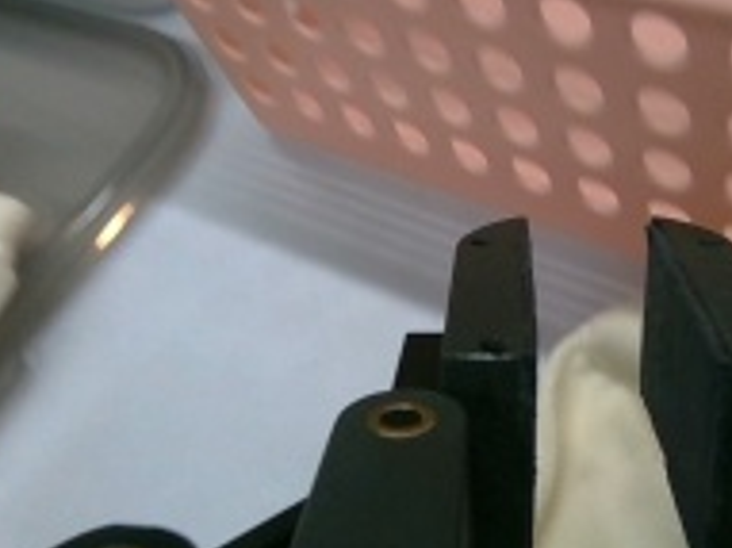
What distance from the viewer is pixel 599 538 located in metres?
0.13

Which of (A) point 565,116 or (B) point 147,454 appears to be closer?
(A) point 565,116

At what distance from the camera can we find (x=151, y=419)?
0.19 metres

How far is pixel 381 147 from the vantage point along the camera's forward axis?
193mm

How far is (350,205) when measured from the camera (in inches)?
8.12

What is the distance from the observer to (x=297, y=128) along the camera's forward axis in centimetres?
21.0

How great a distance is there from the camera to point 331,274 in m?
0.20

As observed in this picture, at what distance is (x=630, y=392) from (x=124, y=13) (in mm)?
211

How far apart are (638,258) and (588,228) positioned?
0.01 metres

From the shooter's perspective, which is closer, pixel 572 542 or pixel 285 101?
pixel 572 542

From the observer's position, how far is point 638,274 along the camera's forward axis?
0.17 metres

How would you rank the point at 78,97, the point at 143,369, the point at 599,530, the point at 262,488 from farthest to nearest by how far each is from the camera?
the point at 78,97
the point at 143,369
the point at 262,488
the point at 599,530

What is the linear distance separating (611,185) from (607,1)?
0.155 ft

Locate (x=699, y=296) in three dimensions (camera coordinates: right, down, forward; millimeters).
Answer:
(33, 2, 80)

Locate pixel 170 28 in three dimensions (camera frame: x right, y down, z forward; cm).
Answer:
(-5.9, -7.6, 26.9)

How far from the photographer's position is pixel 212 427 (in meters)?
0.18

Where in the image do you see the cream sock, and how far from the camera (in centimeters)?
(626, 538), 12.7 centimeters
